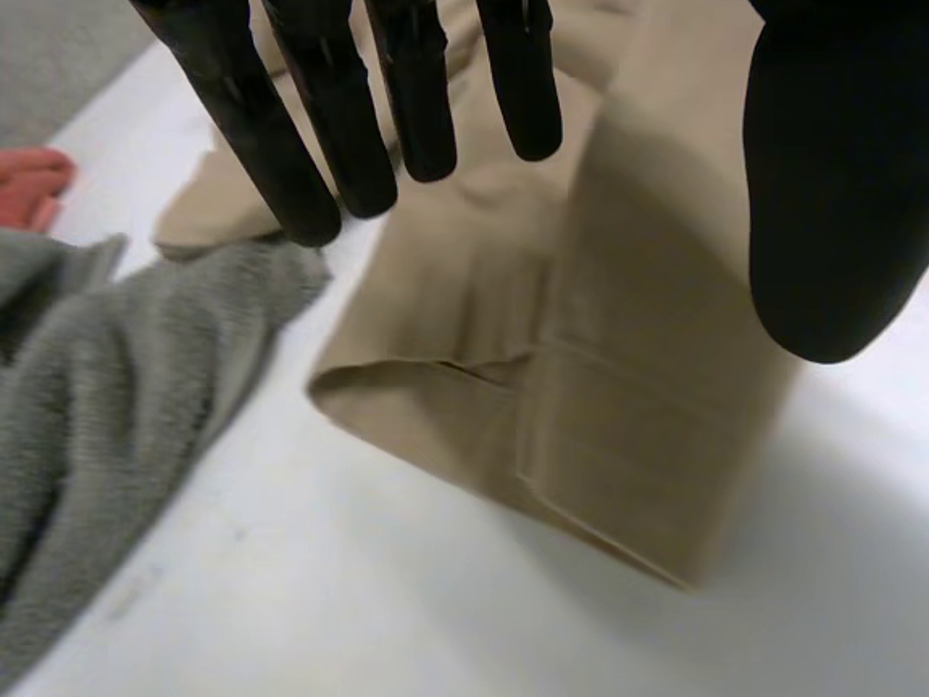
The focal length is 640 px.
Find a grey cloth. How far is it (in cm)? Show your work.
Location: (134, 373)
Edge pixels: (13, 360), (177, 485)
Apparent size = √((177 - 13)² + (485 - 360)²) = 206 px
Real size ≈ 7.9 cm
Distance from the camera = focal length × real size / apparent size = 640 × 7.9 / 206 = 24.5 cm
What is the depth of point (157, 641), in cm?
21.0
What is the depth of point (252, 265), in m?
0.27
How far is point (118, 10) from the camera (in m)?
0.61
